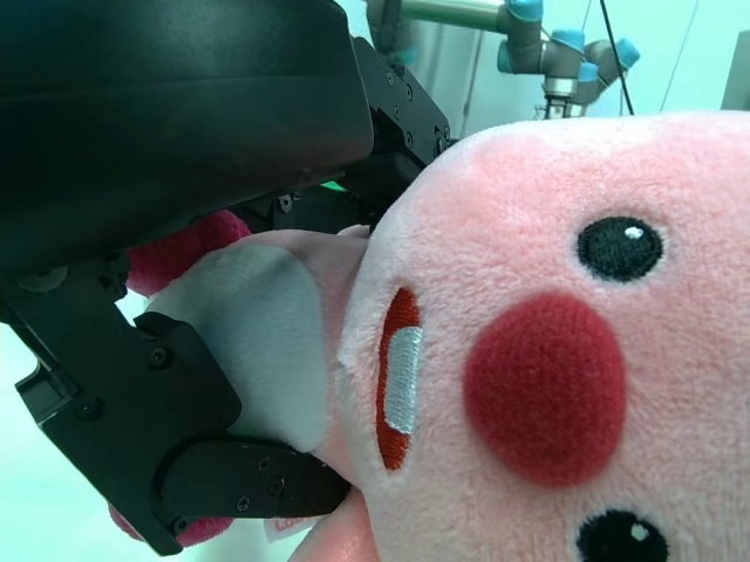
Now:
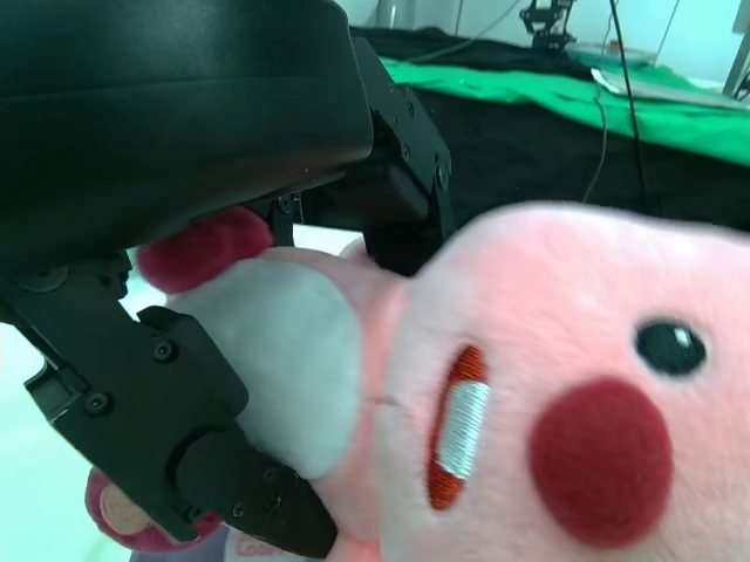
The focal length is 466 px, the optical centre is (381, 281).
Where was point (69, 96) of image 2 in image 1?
on the gripper
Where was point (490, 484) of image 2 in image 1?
moved
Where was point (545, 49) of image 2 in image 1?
hidden
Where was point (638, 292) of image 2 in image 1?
moved
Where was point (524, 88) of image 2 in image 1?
hidden
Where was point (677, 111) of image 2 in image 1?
hidden
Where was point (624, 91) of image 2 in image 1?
hidden
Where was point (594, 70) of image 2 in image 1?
hidden
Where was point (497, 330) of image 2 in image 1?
moved
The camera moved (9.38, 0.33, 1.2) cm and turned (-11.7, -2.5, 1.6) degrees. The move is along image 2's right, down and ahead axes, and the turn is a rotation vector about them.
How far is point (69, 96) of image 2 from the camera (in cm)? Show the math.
Match in image 1: it moves with the camera, so can't triangulate
Estimated depth ≈ 5.2 cm
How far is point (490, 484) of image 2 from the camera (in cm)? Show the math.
Match in image 1: it moved, so can't triangulate
Estimated depth ≈ 7.5 cm
